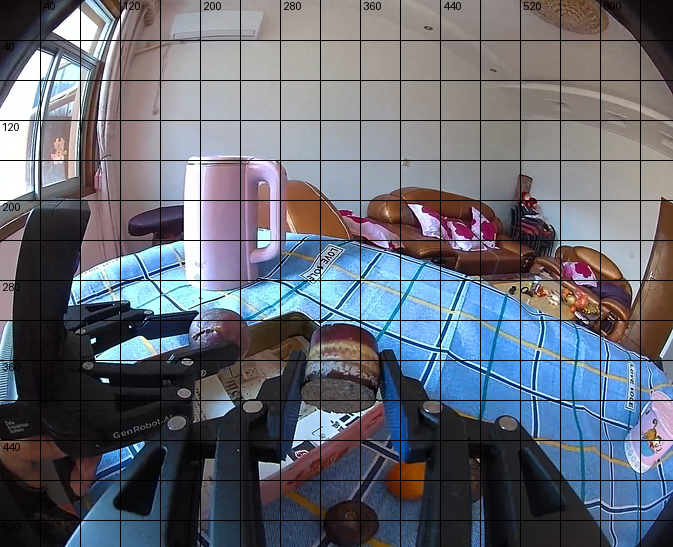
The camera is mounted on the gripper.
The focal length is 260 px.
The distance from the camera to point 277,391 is 85 millimetres.
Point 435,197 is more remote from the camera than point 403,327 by 2224 millimetres.
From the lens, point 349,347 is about 103 millimetres away.
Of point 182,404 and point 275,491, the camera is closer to point 182,404.
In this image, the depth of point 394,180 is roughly 2547 millimetres.
